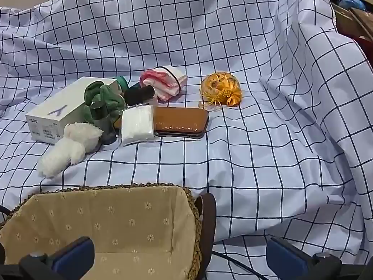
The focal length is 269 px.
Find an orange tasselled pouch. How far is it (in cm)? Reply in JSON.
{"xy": [221, 88], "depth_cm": 49.4}
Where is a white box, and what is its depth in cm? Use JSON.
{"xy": [64, 111], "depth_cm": 41.4}
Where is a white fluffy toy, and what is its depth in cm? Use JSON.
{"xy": [70, 147], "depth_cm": 37.9}
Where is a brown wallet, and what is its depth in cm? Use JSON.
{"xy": [181, 120], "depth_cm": 43.3}
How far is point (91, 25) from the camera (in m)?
0.565
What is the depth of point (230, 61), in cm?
59.4
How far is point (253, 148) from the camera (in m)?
0.395
